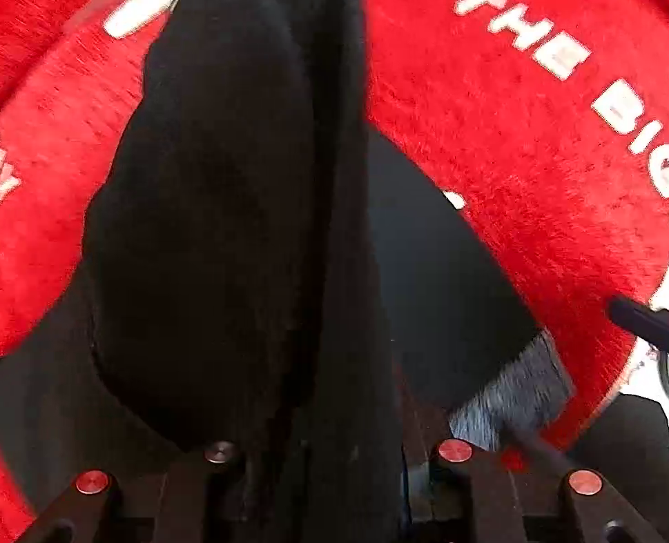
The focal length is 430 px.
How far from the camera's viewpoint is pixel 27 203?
0.266m

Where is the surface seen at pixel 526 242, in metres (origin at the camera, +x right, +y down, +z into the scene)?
(0.107, -0.016, 0.222)

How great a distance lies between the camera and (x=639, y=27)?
0.255 m

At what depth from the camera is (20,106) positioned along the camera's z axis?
0.294m

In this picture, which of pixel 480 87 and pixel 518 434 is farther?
pixel 480 87

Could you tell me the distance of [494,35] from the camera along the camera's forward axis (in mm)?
251

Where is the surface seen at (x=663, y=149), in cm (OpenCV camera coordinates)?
(23.7, -8.6, 23.0)

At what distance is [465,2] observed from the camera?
261 millimetres

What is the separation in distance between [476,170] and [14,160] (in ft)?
1.185

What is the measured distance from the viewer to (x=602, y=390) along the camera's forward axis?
0.210 m

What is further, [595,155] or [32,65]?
[32,65]

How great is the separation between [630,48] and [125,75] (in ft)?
1.329

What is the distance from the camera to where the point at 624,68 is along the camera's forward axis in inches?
9.56

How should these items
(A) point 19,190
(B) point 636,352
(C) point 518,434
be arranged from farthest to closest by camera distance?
(A) point 19,190
(B) point 636,352
(C) point 518,434

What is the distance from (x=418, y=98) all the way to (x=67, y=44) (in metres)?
0.314

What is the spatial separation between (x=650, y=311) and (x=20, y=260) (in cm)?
39.3

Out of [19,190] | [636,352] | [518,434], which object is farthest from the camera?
[19,190]

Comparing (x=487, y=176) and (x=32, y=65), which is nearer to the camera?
(x=487, y=176)

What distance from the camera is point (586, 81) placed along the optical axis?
0.240 m

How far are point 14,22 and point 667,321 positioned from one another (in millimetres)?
490

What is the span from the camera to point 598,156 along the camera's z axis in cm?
22.9

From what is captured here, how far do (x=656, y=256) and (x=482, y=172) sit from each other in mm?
134

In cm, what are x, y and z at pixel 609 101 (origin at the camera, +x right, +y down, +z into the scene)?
(19.3, -11.8, 23.6)
